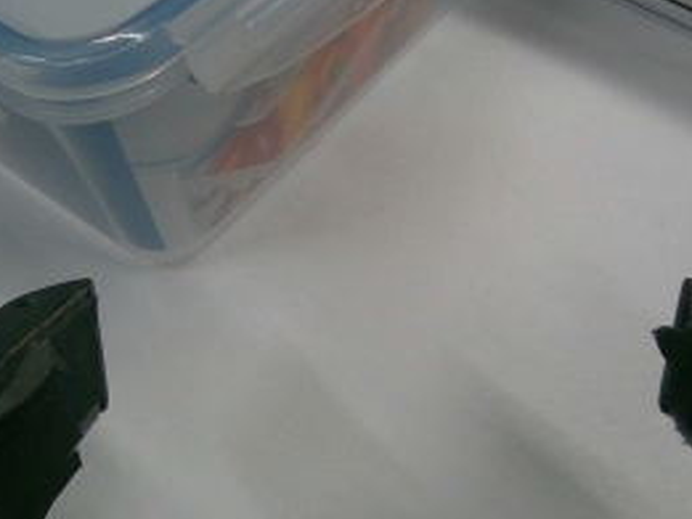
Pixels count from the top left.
- which one closer to camera, the surface at x=369, y=101 or the surface at x=290, y=104?
- the surface at x=290, y=104
- Is the surface at x=377, y=218 nearer to the camera than the surface at x=141, y=146, or the other way round?
- the surface at x=141, y=146
- what's the real distance the surface at x=165, y=35 to the surface at x=186, y=327
Measure in cm.
- 6.9 cm
- For my depth test, please say which of the surface at x=186, y=327 and the surface at x=165, y=35 is the farther object.
- the surface at x=186, y=327
- How far apart, point to point, are the surface at x=369, y=101 and the surface at x=377, y=218? Measure in cm.
- 4.5 cm
- Say whether the surface at x=123, y=260 is located less than 34 cm from the camera that shot this. Reply YES or NO.
- YES
- how far away is the surface at x=290, y=104 from the surface at x=141, y=146
Measure in cm.
- 4.7 cm
